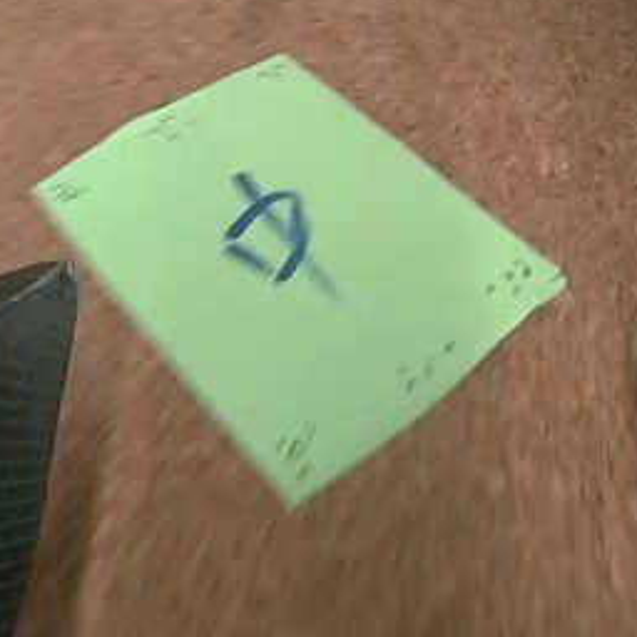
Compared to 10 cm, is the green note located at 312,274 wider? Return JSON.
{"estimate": false}
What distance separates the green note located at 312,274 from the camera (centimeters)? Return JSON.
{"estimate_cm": 15.1}
